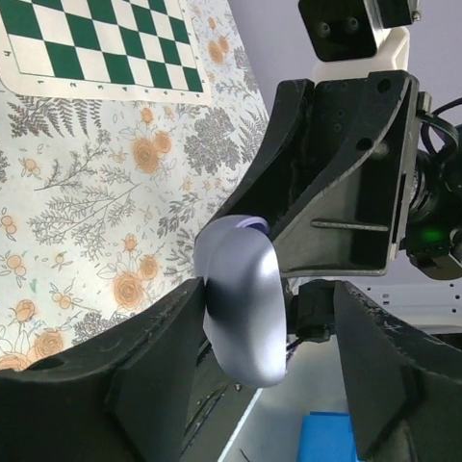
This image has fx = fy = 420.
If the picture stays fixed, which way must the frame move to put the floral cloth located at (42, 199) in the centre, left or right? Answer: left
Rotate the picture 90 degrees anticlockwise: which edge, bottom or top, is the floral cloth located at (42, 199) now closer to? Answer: bottom
